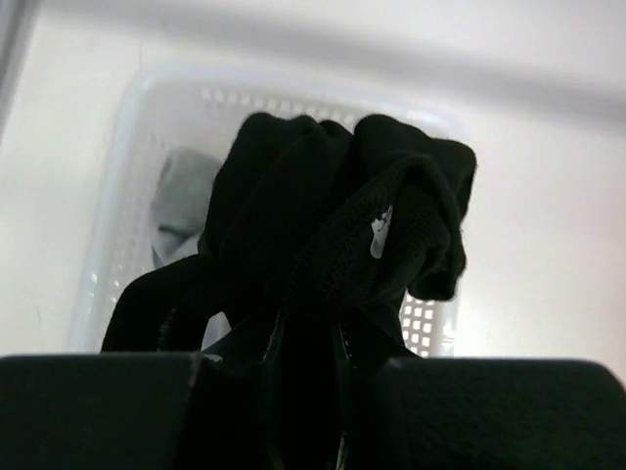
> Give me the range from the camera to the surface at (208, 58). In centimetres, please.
38.7cm
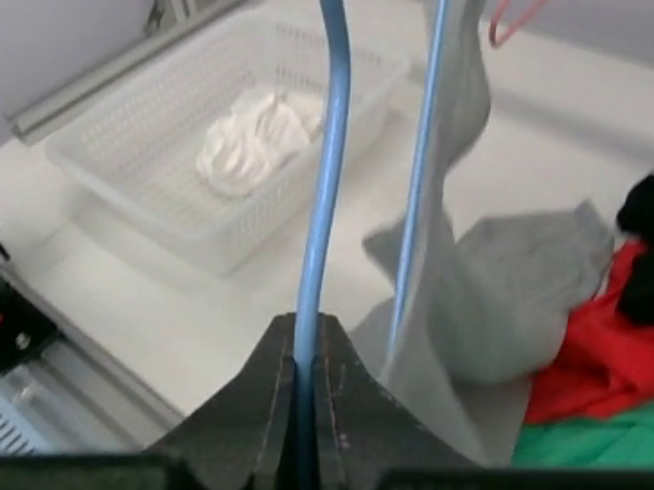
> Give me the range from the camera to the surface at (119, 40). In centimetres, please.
104.3cm
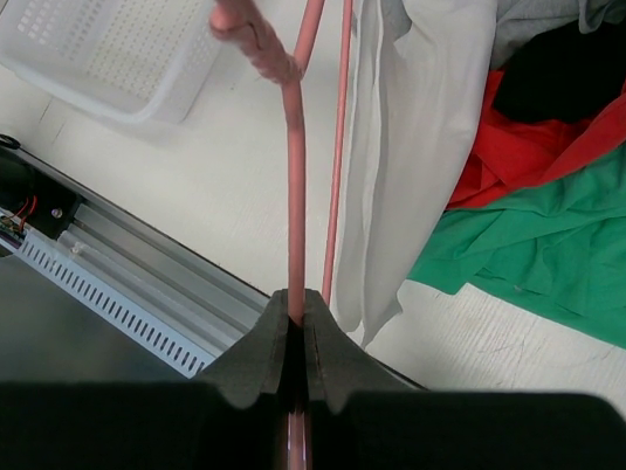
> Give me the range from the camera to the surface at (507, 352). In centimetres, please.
45.7cm
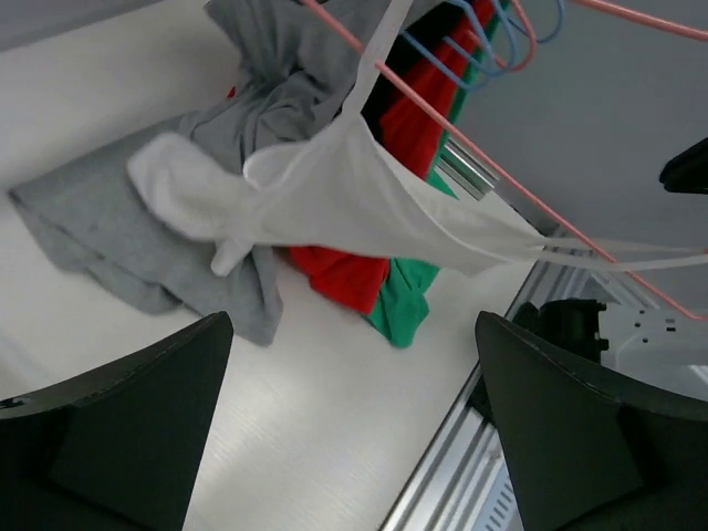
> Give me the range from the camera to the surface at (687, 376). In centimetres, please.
62.6cm
